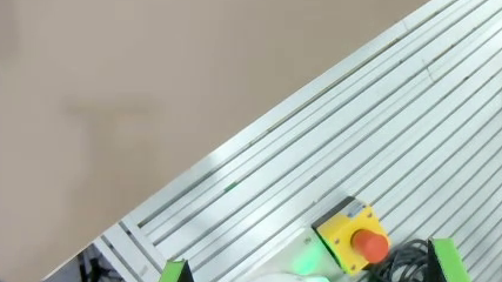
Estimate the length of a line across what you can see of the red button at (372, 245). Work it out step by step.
Physical span: about 4.9 cm
Endpoints: (356, 233), (386, 256)
Apparent span = sqrt((386 - 356)^2 + (256 - 233)^2) = 38 px
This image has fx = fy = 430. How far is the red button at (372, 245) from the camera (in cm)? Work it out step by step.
Distance = focal length * physical span / apparent span = 430 * 4.9 / 38 = 55.4 cm
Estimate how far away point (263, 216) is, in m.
0.565
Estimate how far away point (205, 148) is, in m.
0.389
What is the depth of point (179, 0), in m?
0.363
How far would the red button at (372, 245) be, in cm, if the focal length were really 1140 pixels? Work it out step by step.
Distance = focal length * physical span / apparent span = 1140 * 4.9 / 38 = 147.0 cm
